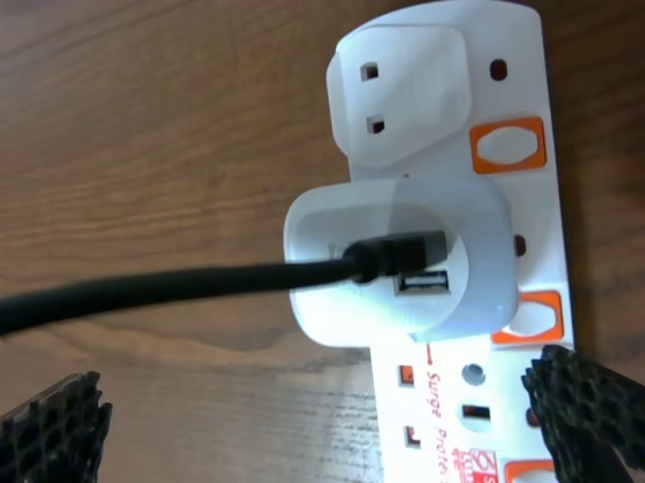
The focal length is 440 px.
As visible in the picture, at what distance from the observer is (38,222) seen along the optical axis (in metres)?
0.287

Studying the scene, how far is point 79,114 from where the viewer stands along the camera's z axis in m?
0.258

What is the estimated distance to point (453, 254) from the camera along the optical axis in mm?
113

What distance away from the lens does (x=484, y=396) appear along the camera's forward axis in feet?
0.477

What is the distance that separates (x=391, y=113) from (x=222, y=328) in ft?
0.453

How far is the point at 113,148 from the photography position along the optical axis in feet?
0.812

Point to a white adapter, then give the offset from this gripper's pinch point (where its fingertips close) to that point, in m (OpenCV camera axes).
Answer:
(363, 310), offset (0.017, -0.014, 0.033)

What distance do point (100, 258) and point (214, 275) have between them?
233 millimetres

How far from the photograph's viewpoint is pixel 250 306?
21.4 cm

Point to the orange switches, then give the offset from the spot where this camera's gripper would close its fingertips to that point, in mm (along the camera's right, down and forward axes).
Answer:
[505, 145], offset (61, -64, 41)

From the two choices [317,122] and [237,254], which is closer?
[317,122]

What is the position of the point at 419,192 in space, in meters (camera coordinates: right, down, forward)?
(0.026, -0.013, 0.118)

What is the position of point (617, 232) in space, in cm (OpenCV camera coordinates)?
(9.6, -0.3, 14.7)

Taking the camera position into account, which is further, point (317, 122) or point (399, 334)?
point (317, 122)

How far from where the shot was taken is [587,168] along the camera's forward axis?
0.148 metres

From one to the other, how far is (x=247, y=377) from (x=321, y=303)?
105mm

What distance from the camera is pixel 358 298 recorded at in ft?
0.419

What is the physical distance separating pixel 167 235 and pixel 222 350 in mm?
69

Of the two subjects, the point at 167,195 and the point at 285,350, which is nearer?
the point at 285,350
